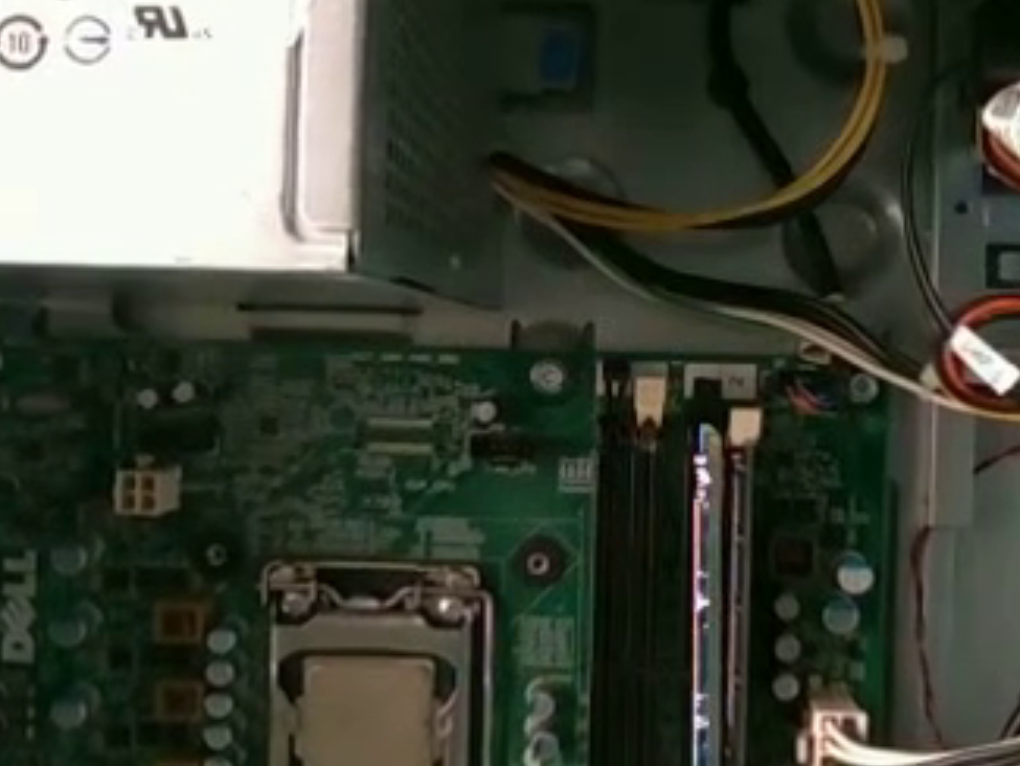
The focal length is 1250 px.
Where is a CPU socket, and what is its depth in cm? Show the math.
Location: (378, 645)
Edges: (271, 706), (481, 706)
Size in the image = 481 - 271 = 210 px
Actual size ≈ 4.7 cm
Depth = focal length × actual size / size in the image = 1250 × 4.7 / 210 = 28.0 cm
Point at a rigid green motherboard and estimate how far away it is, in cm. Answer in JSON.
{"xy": [224, 620], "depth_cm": 28.6}
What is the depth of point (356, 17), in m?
0.147
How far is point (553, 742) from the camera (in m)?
0.280
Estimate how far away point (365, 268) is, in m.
0.152
